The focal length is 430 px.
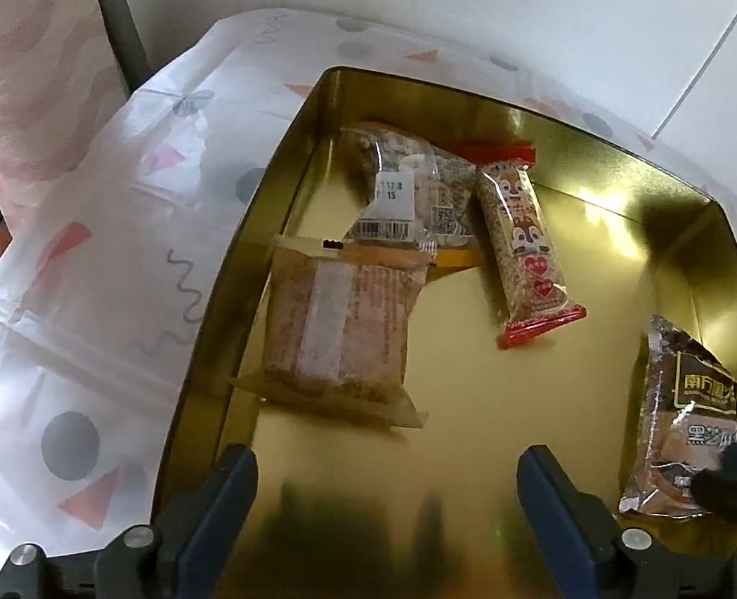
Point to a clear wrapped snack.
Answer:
[411, 180]

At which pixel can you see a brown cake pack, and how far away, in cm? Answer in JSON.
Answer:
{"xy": [341, 328], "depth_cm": 16.9}

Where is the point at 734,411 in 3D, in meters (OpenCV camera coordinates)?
(0.182, 0.053, 0.151)

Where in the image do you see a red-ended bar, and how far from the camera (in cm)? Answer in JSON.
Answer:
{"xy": [523, 244], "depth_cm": 20.6}

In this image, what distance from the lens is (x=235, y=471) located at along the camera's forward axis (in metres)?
0.096

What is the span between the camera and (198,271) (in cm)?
20.3

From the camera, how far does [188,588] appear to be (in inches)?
2.46

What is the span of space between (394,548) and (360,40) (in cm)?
36.9

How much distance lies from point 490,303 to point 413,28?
29.0 cm

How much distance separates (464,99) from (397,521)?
0.729 ft

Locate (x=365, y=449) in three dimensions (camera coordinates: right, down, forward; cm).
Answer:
(-0.1, 6.2, 17.1)

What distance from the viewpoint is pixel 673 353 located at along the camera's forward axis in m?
0.181

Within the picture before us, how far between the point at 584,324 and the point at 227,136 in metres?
0.241

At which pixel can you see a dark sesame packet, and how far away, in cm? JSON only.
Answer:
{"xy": [684, 405], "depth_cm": 16.2}

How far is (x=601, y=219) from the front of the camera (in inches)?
10.19

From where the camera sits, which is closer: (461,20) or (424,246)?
(424,246)

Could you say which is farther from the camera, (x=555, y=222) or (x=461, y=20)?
(x=461, y=20)

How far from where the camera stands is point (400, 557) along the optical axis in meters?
0.151

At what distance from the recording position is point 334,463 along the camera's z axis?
167mm

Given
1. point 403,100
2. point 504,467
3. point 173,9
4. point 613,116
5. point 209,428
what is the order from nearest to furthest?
point 209,428
point 504,467
point 403,100
point 613,116
point 173,9

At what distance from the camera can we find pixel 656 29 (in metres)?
0.252
